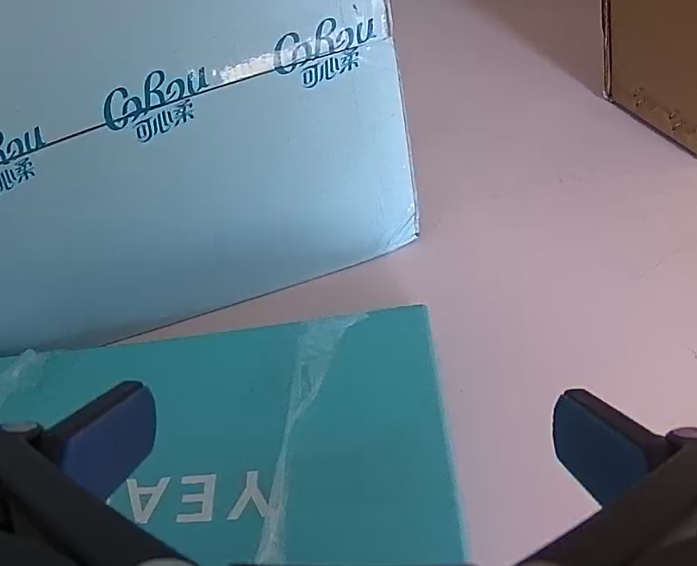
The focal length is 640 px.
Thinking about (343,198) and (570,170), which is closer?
(343,198)

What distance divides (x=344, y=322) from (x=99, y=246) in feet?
0.447

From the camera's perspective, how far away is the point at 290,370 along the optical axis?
29.0 cm

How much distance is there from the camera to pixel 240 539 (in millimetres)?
228

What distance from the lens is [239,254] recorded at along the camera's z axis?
0.353 meters

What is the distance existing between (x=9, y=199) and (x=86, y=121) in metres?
0.060

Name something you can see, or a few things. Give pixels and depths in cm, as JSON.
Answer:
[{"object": "pink table", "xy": [692, 283], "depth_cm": 32.4}]

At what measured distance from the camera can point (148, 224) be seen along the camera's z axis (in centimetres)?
32.4

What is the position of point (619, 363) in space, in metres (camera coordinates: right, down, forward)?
(0.134, 0.042, 0.296)

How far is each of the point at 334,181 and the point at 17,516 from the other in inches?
11.19

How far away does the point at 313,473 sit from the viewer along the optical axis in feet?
0.807

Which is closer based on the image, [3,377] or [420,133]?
[3,377]

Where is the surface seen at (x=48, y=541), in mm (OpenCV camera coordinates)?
(-37, 32, 68)

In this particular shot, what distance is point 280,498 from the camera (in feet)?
0.775

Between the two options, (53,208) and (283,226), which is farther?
(283,226)

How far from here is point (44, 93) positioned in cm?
26.6

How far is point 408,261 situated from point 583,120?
0.682 ft

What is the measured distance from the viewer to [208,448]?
0.865 ft
